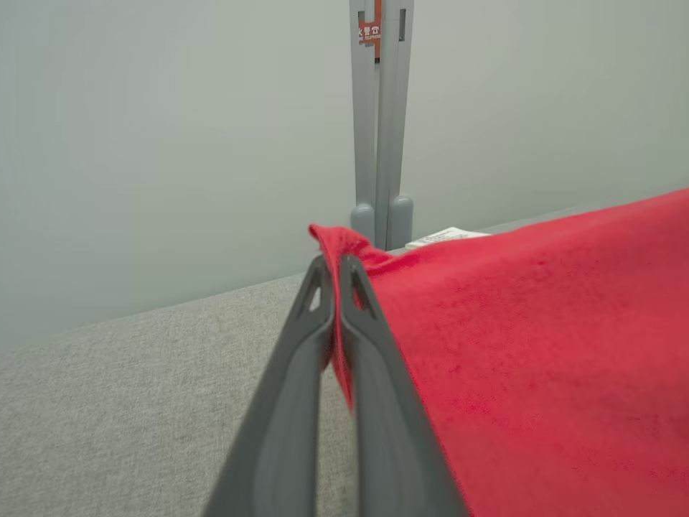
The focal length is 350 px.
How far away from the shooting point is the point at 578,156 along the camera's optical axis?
63.5cm

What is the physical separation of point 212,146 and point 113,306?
31.4 centimetres

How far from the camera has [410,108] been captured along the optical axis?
0.489m

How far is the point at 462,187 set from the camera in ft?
1.978

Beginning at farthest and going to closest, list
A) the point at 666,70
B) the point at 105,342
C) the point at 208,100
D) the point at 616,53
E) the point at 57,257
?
the point at 666,70
the point at 616,53
the point at 57,257
the point at 208,100
the point at 105,342

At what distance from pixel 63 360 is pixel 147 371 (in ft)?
0.213

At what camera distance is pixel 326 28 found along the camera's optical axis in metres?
0.396

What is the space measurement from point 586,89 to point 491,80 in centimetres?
18.0

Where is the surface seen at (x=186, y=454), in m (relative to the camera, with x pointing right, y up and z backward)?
(-0.074, -0.092, -0.161)

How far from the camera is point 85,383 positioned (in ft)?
0.642

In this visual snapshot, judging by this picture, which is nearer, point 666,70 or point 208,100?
point 208,100

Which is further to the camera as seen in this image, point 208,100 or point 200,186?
point 200,186

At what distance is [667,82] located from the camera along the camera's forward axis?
1.942 feet

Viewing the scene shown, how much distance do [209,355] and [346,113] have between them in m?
0.370

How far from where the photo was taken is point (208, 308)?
244mm

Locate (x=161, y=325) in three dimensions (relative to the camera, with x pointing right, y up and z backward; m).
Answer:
(-0.124, -0.046, -0.233)

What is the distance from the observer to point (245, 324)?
228 millimetres

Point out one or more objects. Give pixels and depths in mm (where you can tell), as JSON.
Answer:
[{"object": "grey post", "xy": [384, 144], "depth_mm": 512}, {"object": "red cloth", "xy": [583, 359]}, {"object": "pale wall", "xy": [80, 144], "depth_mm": 390}]
